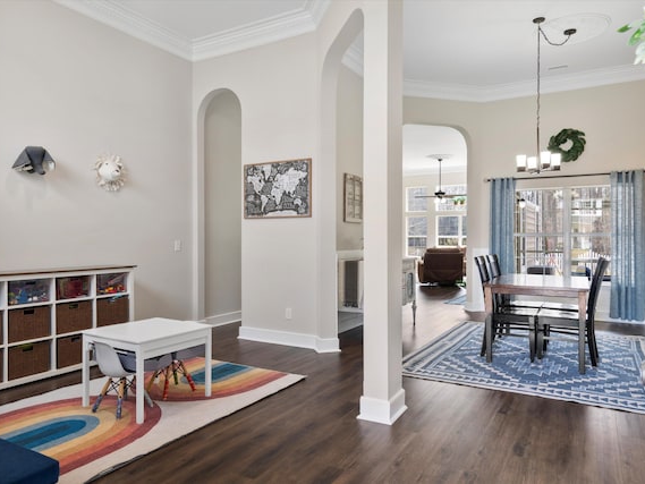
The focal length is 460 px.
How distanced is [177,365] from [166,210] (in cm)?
220

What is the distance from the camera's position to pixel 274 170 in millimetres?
4981

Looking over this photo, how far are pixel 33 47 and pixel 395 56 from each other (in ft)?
10.3

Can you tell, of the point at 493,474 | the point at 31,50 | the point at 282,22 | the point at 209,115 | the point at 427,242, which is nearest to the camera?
the point at 493,474

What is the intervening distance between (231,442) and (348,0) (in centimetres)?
326

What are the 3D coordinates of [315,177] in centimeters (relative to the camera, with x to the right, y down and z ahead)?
(-7, -66, 469)

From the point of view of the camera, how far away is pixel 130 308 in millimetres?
4364

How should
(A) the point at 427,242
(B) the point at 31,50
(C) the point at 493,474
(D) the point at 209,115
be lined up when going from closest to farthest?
1. (C) the point at 493,474
2. (B) the point at 31,50
3. (D) the point at 209,115
4. (A) the point at 427,242

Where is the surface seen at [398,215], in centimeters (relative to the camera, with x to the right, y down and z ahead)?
(53, -18, 314)

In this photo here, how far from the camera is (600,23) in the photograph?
469 cm

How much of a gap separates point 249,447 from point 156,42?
4.37 meters

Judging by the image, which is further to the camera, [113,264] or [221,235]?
[221,235]

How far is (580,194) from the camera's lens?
21.1ft

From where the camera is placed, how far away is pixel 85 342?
3.07m

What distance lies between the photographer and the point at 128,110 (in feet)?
15.6

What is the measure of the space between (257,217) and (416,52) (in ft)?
9.31

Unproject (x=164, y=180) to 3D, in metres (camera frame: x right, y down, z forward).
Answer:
(-1.78, -0.69, 5.18)

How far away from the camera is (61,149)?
4.16 metres

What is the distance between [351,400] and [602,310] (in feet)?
15.9

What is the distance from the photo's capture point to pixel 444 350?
4.64 metres

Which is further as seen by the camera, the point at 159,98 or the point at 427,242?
the point at 427,242

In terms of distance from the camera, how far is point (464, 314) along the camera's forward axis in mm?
6765

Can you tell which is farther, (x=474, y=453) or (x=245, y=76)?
(x=245, y=76)
